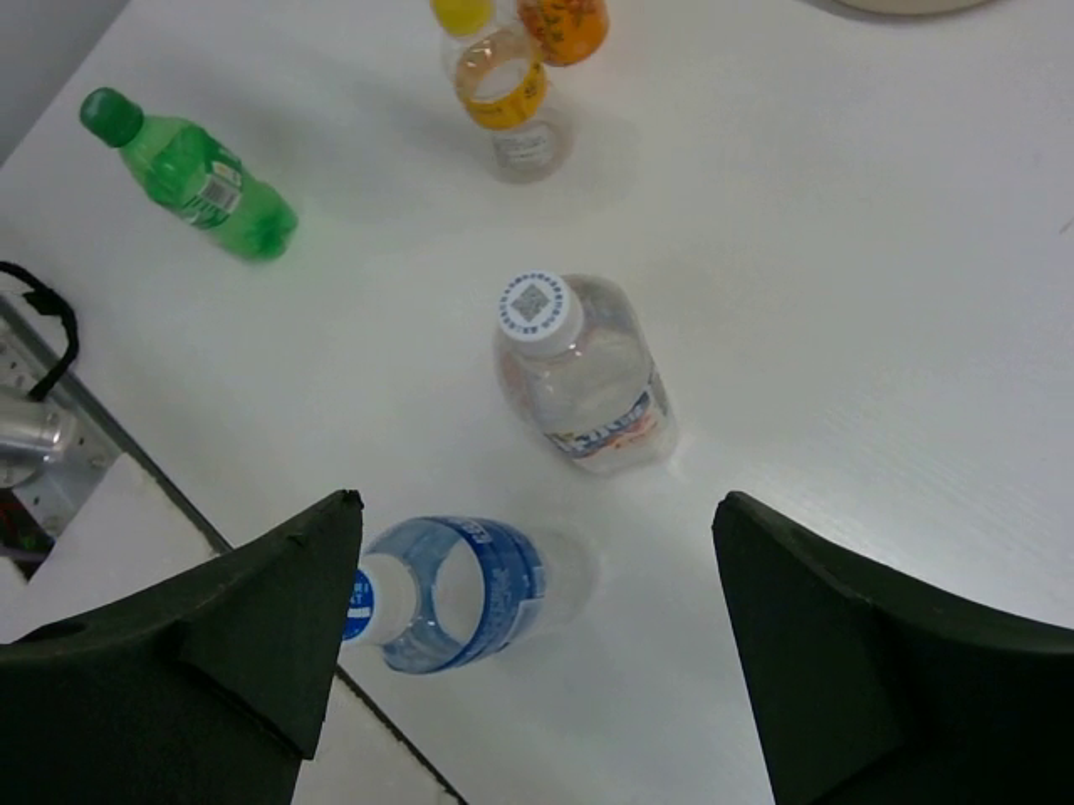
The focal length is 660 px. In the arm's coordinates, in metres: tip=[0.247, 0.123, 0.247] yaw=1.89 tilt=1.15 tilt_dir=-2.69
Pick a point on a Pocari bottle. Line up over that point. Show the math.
Pocari bottle: at (448, 587)
Where the gripper would land: (671, 560)
Error right in the image ≈ -0.064 m
Error up in the image ≈ -0.016 m
Image right, in the arm's axes = (cos(yaw), sin(yaw)) = (cos(1.89), sin(1.89)) = (-0.314, 0.949)
Image up, in the arm's axes = (-sin(yaw), cos(yaw)) = (-0.949, -0.314)
Move = error right × image right + error up × image up = -0.064 × (-0.314, 0.949) + (-0.016) × (-0.949, -0.314) = (0.035, -0.056) m
Goal = tip + move = (0.247, 0.123) + (0.035, -0.056) = (0.282, 0.067) m
Distance to move = √(0.035² + (-0.056)²) = 0.066 m
Lined up before the move (within 0.02 m)? 0.066 ≥ 0.02, so no
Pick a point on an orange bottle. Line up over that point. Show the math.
Orange bottle: at (568, 29)
Where the gripper would land: (671, 560)
Error right in the image ≈ -0.045 m
Error up in the image ≈ 0.364 m
Image right, in the arm's axes = (cos(yaw), sin(yaw)) = (cos(1.89), sin(1.89)) = (-0.314, 0.949)
Image up, in the arm's axes = (-sin(yaw), cos(yaw)) = (-0.949, -0.314)
Move = error right × image right + error up × image up = -0.045 × (-0.314, 0.949) + 0.364 × (-0.949, -0.314) = (-0.331, -0.157) m
Goal = tip + move = (0.247, 0.123) + (-0.331, -0.157) = (-0.084, -0.034) m
Distance to move = √((-0.331)² + (-0.157)²) = 0.366 m
Lined up before the move (within 0.02 m)? 0.366 ≥ 0.02, so no
